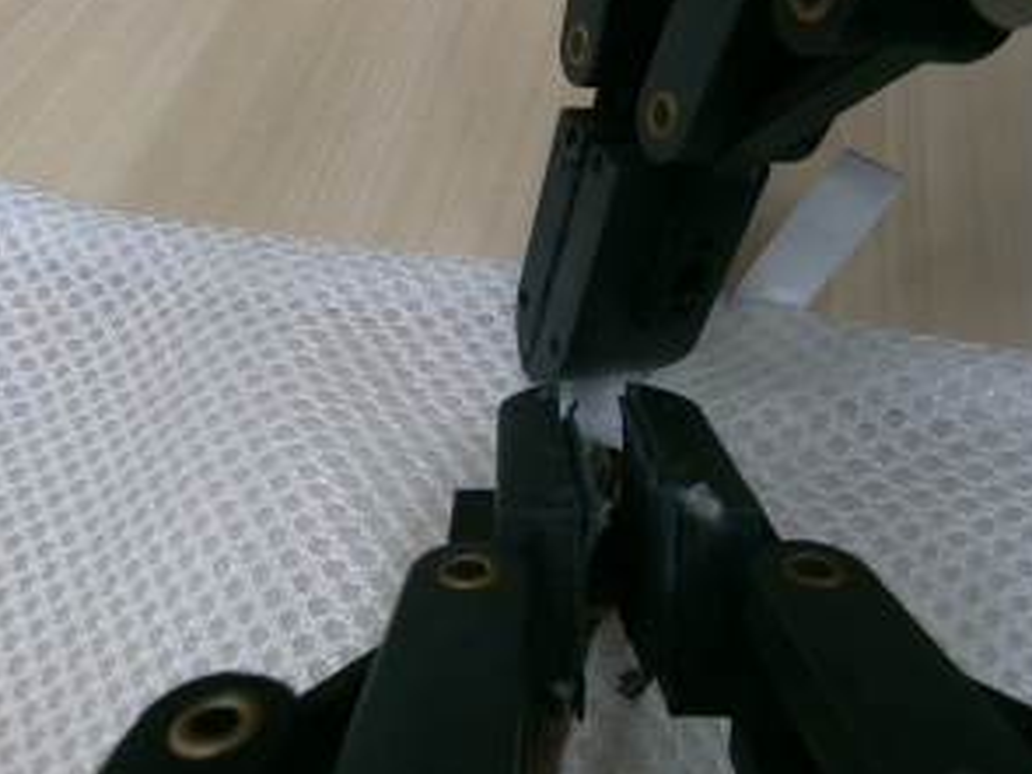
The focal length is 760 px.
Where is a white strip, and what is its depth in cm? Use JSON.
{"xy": [844, 208], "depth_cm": 12.4}
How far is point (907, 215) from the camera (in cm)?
14.3
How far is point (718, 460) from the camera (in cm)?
7.8
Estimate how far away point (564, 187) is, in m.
0.098
